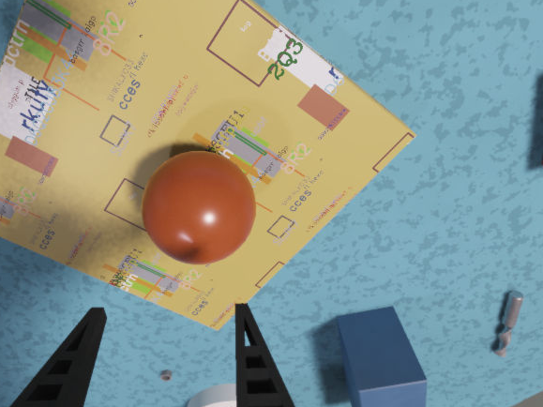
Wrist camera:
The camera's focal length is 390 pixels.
The off-center distance of the block seen at x=381, y=369 from the gripper centerline is 0.124 m to the right.
Along where the gripper points, the separation between its tips and pixel x=44, y=3 is 0.103 m.
From the fingertips, the nearer of the box seen at x=148, y=101 and the drill bit is the box.
Measured sideways from the fingers, the position of the ball is 0.007 m to the right.
From the fingertips, the distance to the nut comes to 0.251 m.
The approach depth from the fingertips to the ball is about 0.048 m.
